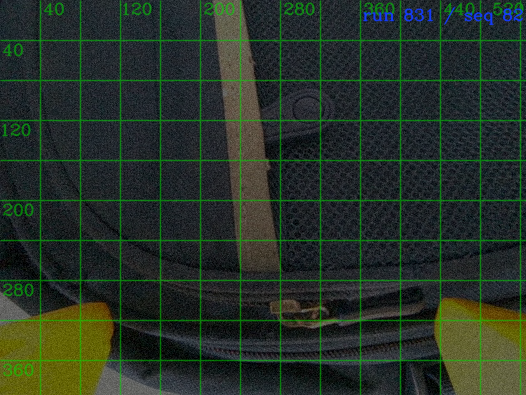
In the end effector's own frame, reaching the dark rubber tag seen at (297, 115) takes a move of 0.9 centimetres right, 5.0 centimetres up and 4.2 centimetres forward.
